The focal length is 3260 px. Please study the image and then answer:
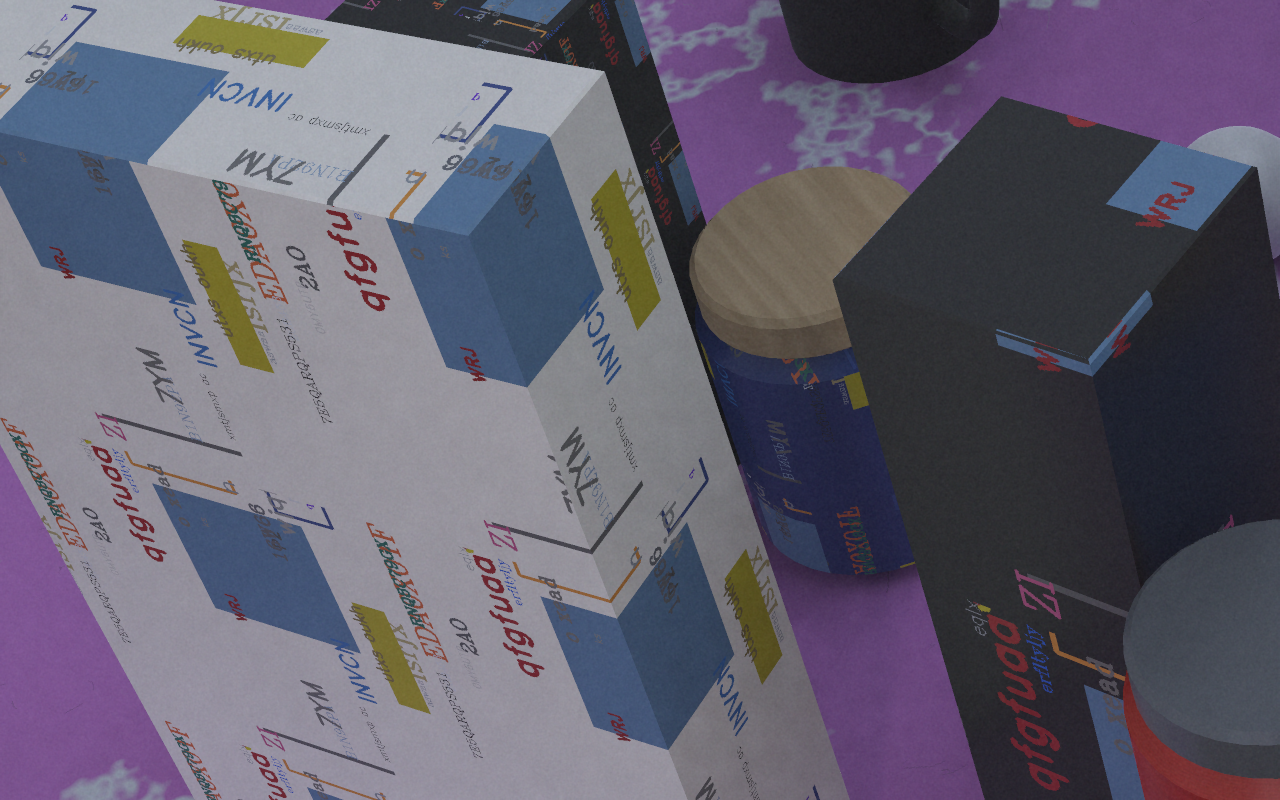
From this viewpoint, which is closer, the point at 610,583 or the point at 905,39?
the point at 610,583

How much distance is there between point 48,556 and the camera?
40.90 inches

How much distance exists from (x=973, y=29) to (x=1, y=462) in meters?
0.350

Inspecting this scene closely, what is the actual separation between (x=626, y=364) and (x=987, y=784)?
0.194 meters

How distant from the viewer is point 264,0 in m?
1.237

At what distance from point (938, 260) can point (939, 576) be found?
0.098 metres

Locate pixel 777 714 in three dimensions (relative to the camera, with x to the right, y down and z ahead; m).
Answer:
(0.034, 0.077, 0.804)

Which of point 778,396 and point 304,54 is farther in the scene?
point 778,396

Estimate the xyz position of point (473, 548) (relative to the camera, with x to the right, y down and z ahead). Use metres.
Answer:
(-0.038, 0.034, 0.745)

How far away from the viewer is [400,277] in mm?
681

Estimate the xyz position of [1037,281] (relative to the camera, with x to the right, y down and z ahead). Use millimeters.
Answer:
(87, -26, 712)

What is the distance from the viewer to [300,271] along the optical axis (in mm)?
700

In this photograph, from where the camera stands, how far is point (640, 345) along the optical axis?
71.8 centimetres

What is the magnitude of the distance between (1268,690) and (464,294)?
0.619 ft

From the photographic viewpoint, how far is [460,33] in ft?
2.863

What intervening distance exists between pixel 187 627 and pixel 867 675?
0.629 feet

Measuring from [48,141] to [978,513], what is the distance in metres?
0.229

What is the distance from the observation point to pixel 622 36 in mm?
886

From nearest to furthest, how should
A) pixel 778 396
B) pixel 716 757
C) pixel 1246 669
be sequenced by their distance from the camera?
pixel 1246 669
pixel 716 757
pixel 778 396

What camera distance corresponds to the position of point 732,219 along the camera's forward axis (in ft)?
2.980

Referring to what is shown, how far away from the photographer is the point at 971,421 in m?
0.734

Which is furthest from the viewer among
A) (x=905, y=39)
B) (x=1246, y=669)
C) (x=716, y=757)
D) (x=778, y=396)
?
(x=905, y=39)

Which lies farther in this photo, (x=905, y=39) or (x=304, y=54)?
(x=905, y=39)
